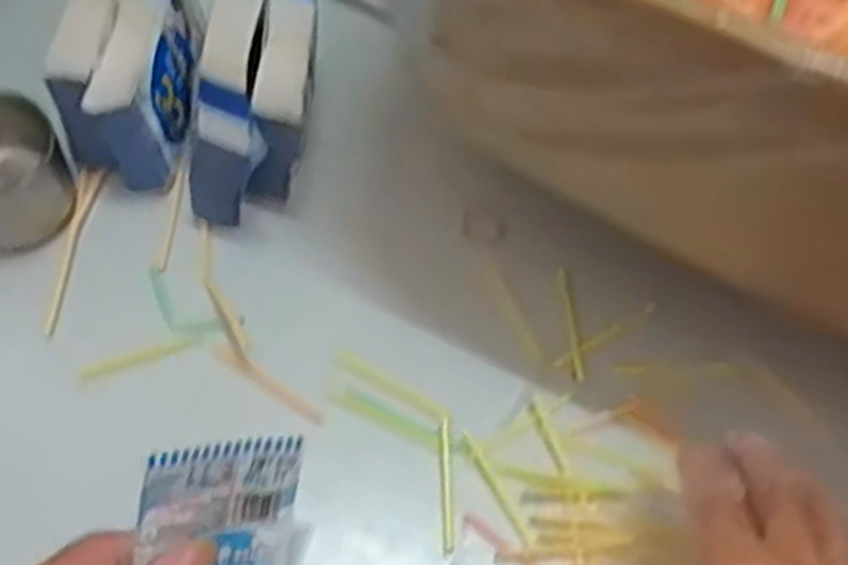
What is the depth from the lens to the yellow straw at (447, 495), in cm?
45.6
